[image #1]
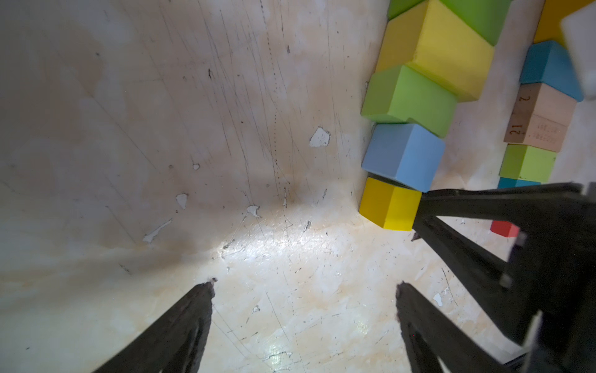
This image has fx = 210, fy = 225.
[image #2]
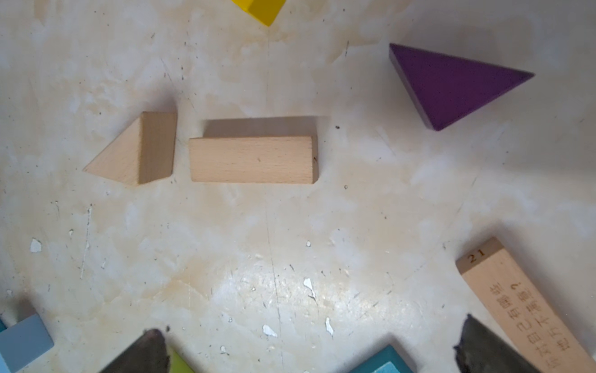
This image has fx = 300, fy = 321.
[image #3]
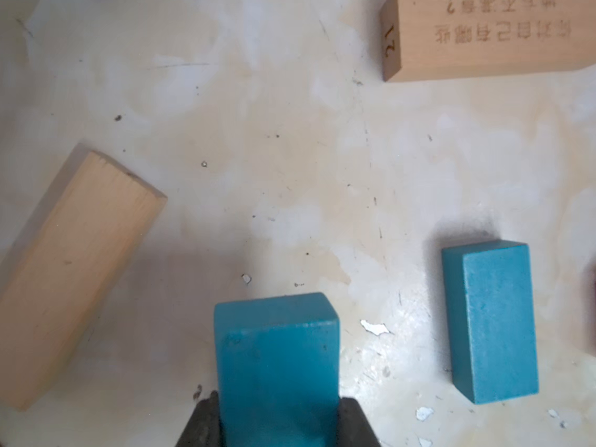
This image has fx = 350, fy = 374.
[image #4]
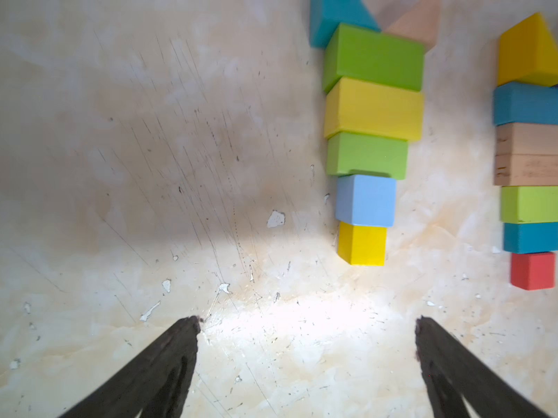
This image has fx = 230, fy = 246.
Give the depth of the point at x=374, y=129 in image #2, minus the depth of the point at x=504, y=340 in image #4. -0.039 m
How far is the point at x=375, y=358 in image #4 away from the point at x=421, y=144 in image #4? around 0.165 m
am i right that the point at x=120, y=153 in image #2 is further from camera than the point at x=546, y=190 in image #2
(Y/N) Y
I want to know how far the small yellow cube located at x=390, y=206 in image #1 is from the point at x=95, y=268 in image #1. around 0.151 m
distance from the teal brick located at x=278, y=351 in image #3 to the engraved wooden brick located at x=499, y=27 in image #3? around 0.114 m
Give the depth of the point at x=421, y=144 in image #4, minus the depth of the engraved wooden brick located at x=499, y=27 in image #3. 0.060 m
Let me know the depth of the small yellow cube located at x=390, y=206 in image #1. around 0.124 m
